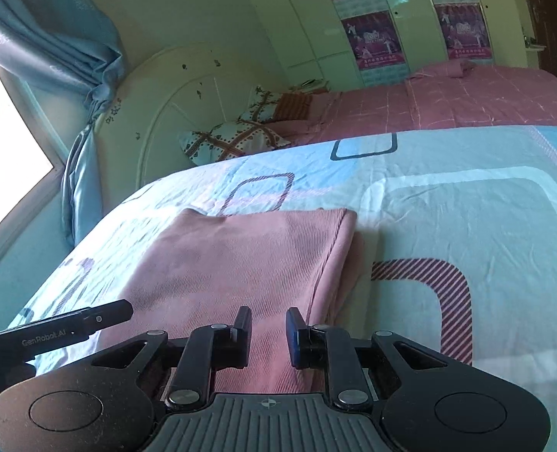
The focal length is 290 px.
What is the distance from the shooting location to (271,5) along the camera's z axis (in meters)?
1.803

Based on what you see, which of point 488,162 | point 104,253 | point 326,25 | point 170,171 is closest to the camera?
point 488,162

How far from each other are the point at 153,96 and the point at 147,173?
1.117ft

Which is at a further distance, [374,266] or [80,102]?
[80,102]

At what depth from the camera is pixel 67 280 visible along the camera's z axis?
1.466 feet

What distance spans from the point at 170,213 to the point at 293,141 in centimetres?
89.3

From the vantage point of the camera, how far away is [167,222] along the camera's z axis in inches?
18.43

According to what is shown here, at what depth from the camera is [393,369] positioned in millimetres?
64

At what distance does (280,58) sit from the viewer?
2.135 metres

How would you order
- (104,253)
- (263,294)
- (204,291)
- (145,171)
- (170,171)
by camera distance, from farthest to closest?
(170,171), (145,171), (104,253), (204,291), (263,294)

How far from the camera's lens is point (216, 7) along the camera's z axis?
1459 mm

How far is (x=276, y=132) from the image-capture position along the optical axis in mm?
1348

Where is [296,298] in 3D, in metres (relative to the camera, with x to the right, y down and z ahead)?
(0.013, 0.052, 0.201)

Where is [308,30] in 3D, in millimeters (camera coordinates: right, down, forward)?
(248, -1557, 1897)

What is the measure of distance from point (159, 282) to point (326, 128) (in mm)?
1220

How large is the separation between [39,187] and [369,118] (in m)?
1.376

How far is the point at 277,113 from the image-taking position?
1.486 m

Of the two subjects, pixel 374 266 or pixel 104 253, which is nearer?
pixel 374 266

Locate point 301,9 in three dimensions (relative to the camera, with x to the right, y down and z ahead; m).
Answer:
(0.190, -1.702, 1.775)

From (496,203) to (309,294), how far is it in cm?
22.6

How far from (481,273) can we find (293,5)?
2.369m

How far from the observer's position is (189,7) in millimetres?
1254

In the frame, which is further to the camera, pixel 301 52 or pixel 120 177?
pixel 301 52
